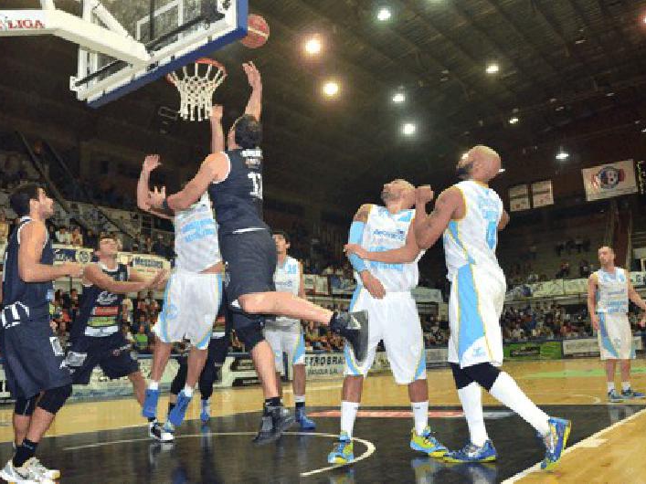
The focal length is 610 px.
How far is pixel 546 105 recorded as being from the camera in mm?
25656

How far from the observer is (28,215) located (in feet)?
15.3

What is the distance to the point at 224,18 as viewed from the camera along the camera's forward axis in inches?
212

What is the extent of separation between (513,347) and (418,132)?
409 inches

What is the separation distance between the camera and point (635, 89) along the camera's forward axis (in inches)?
1026

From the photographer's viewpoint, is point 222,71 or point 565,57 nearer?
point 222,71

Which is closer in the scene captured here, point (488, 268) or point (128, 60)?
point (488, 268)

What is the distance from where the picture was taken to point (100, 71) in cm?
635

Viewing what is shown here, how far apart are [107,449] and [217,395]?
24.2 ft

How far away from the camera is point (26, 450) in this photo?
4295 millimetres

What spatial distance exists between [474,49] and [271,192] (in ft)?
40.6

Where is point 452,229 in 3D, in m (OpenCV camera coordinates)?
(0.99, -0.09, 4.63)

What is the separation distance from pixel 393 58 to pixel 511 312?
54.9ft

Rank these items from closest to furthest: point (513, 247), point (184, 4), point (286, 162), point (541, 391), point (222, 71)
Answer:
point (184, 4) < point (222, 71) < point (541, 391) < point (286, 162) < point (513, 247)

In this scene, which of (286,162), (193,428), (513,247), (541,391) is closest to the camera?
(193,428)

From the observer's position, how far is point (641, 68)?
78.3 ft

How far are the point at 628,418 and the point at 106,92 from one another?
6.40 meters

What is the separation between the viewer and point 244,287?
14.0 feet

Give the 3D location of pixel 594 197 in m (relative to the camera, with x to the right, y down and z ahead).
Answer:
(12.55, -2.05, 28.13)

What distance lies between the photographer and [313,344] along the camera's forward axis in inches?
838

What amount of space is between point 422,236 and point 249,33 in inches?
149

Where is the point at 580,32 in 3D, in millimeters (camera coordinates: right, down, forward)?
(8599, -6997, 20302)
